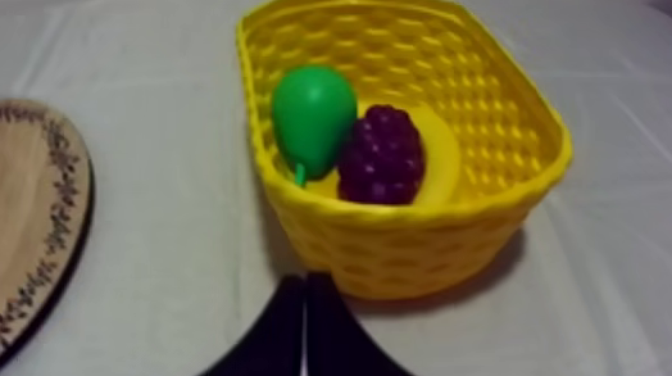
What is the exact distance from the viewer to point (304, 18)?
0.365m

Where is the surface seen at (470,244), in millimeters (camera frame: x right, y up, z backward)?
(69, -29, -250)

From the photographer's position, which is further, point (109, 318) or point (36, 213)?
point (36, 213)

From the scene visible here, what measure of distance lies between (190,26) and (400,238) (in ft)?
1.295

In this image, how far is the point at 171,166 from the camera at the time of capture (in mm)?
372

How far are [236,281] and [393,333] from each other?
0.336 feet

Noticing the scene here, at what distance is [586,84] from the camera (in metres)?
0.488

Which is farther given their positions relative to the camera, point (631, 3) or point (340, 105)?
point (631, 3)

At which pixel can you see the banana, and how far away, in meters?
(443,145), 0.381 meters

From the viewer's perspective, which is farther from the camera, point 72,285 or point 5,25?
point 5,25

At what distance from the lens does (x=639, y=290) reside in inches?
12.29

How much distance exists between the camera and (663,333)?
288mm

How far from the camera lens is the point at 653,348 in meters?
0.280

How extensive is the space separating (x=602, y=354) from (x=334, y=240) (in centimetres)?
19.8

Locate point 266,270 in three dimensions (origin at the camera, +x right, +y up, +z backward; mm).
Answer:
(-45, -53, -315)

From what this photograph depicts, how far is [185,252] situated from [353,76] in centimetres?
19.8

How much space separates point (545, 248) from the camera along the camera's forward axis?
0.337 meters

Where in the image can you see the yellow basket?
(418, 209)

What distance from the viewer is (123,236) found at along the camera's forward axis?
32.3 centimetres
